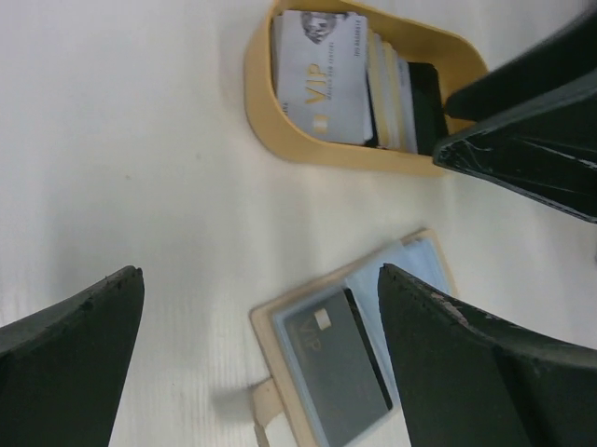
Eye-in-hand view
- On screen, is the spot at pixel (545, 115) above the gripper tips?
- Yes.
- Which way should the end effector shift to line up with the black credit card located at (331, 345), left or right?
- Right.
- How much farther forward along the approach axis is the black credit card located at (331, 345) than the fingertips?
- Around 0.020 m.
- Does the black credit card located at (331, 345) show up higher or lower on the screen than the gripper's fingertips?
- Lower.
